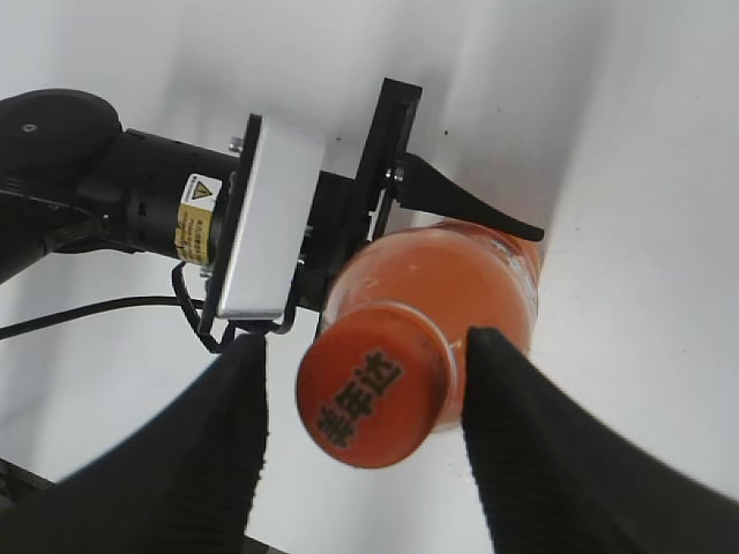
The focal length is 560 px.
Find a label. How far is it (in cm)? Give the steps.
Pixel: (201, 191)
Endpoints: (188, 261), (204, 176)
Size in the image = sqrt((204 - 188)^2 + (261 - 176)^2) = 86 px
True size: about 5.1 cm
Depth = focal length * true size / size in the image = 560 * 5.1 / 86 = 33.2 cm
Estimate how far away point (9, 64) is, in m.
0.48
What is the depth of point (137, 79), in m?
0.44
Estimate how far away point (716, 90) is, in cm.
33.1
